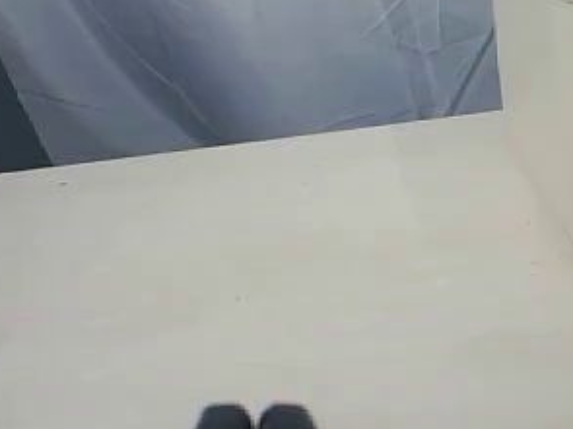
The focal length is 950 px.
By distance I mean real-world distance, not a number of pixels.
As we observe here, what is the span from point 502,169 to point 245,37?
12.80 inches

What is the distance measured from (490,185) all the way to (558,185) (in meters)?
0.09

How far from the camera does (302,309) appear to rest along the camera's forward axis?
1.623 feet

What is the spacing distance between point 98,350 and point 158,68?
0.45 metres

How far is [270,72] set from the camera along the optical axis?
0.86m

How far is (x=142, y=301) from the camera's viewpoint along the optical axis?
522 millimetres

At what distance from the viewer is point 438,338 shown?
1.506 feet

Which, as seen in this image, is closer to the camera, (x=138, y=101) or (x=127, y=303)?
(x=127, y=303)

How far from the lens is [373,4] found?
0.81 meters

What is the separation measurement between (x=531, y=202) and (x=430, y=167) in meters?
0.08

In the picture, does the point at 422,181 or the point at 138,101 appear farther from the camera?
the point at 138,101

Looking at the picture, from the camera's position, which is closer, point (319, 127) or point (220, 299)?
point (220, 299)

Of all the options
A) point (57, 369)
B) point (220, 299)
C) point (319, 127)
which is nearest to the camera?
point (57, 369)

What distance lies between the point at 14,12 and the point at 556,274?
59.6 cm

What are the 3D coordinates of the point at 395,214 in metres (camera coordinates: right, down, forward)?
(0.065, 0.000, 0.574)

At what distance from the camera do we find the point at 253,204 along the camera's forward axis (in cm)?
60.7

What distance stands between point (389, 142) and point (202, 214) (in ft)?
0.48

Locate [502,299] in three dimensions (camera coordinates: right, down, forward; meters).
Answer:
(0.107, 0.043, 0.481)

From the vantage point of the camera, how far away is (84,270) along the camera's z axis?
56.0cm

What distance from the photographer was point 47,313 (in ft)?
1.72

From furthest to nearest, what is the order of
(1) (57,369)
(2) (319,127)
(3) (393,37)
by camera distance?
1. (2) (319,127)
2. (3) (393,37)
3. (1) (57,369)

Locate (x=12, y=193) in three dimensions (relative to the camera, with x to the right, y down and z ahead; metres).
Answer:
(-0.194, -0.015, 0.672)

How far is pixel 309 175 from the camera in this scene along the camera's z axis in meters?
0.63
